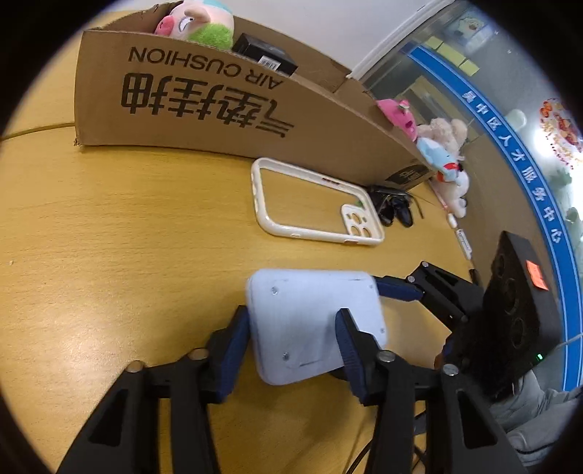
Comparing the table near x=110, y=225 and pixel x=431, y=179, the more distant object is pixel x=431, y=179.
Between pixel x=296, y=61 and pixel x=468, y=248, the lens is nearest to pixel x=296, y=61.
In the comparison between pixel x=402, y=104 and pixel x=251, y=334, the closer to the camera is pixel x=251, y=334.
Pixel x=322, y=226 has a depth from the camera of 19.6 cm.
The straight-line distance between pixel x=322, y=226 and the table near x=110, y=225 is 16.5 cm.
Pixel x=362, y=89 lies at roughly 38.3 cm from the camera.
